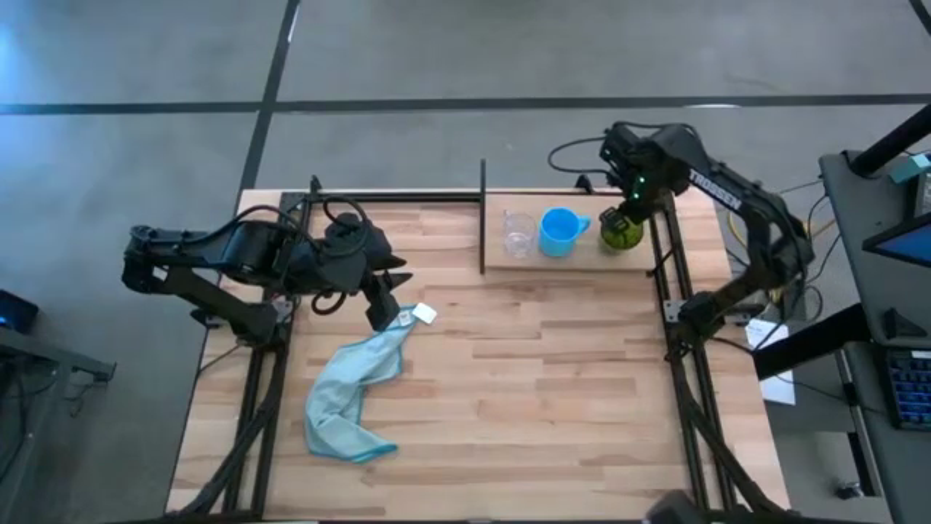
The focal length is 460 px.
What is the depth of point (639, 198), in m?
0.867
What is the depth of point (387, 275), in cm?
66.8
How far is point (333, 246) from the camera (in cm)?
54.7
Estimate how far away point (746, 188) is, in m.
0.680
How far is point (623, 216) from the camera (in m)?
0.895
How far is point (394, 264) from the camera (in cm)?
73.6
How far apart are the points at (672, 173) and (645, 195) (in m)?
0.101
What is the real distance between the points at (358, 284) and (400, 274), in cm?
7.8
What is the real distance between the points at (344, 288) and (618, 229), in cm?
53.3
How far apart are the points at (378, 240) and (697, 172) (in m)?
0.494
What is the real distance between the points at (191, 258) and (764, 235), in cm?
78.0
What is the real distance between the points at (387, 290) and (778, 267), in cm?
56.5
